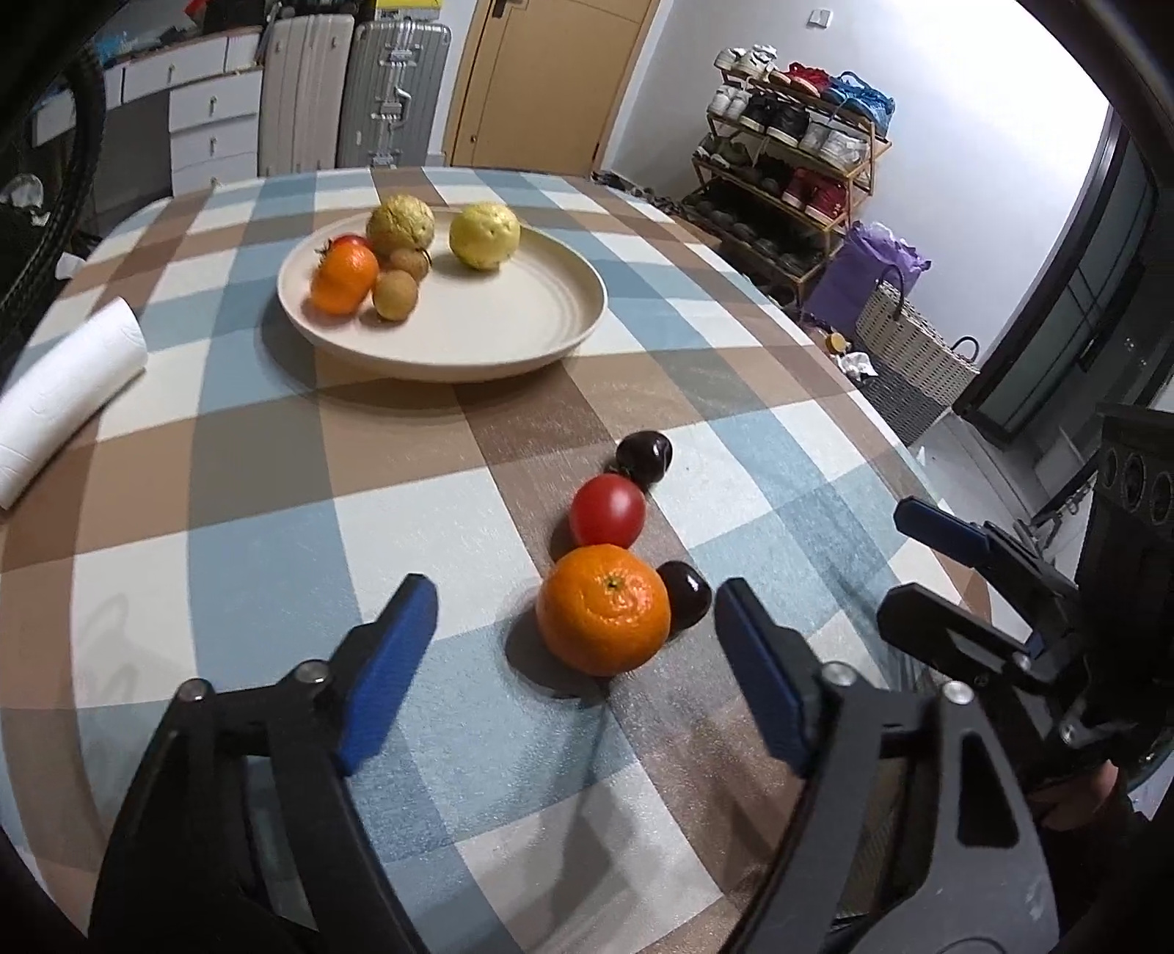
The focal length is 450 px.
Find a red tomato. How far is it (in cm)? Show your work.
Position in the image: (609, 505)
Endpoints: (570, 508), (645, 512)
Size in the image = √((645 − 570)² + (512 − 508)²) = 75 px
True size ≈ 3.1 cm
Distance from the camera = focal length × true size / size in the image = 450 × 3.1 / 75 = 18.6 cm
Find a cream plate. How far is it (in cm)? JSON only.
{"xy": [475, 326], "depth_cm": 27.5}
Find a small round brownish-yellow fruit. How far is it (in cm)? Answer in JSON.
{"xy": [397, 293], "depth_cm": 24.1}
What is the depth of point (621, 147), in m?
2.410
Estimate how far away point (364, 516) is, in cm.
17.5
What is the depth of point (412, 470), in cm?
19.7
